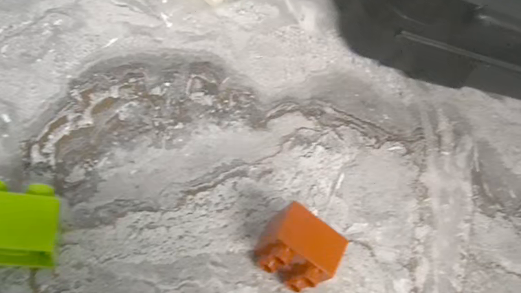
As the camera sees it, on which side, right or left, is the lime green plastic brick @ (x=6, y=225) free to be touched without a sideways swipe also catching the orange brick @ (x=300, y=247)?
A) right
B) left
B) left
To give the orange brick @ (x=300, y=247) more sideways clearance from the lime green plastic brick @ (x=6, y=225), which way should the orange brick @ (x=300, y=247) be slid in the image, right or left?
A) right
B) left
A) right
